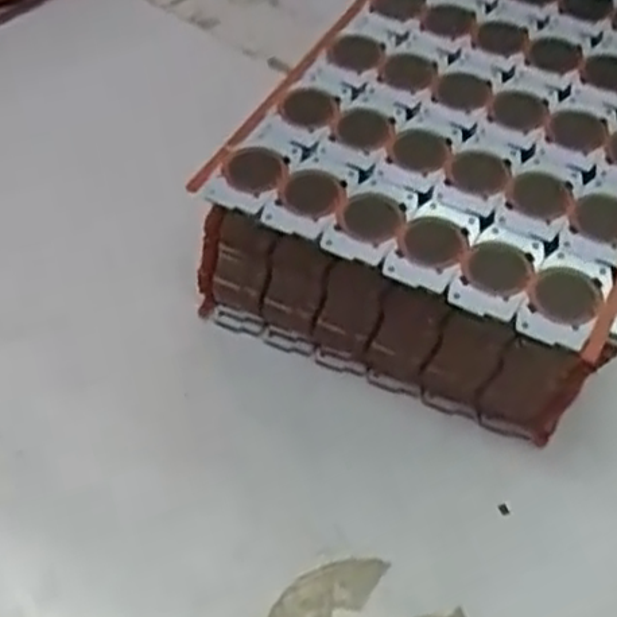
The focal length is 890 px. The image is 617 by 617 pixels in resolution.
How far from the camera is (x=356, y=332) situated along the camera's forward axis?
26.6cm

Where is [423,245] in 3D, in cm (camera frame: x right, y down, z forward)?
(3.0, -1.6, 23.3)

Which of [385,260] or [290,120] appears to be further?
[290,120]

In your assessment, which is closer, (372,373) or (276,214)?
(276,214)

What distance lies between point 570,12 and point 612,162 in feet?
0.230

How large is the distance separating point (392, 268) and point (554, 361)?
0.049 m

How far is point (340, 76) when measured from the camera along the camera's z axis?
272 millimetres

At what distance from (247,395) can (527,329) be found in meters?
0.100

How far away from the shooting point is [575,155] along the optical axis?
9.91 inches

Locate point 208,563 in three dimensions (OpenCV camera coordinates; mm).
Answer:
(-28, 71, 247)

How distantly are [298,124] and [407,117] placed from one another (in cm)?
3.2

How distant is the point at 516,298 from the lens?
220mm

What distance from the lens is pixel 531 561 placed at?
0.793ft

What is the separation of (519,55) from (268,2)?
0.491 feet

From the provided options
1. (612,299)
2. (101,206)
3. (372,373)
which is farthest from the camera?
(101,206)

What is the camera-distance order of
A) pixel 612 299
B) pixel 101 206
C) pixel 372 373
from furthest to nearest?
pixel 101 206, pixel 372 373, pixel 612 299

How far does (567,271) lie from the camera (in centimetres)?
22.6

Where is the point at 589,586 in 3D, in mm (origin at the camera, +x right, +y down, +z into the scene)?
(75, 75, 237)

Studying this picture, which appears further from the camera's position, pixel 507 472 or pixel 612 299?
pixel 507 472

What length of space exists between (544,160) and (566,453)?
85 millimetres

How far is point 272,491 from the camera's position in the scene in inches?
10.25

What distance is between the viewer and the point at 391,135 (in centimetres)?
25.7

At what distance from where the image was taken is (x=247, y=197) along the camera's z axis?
9.45 inches
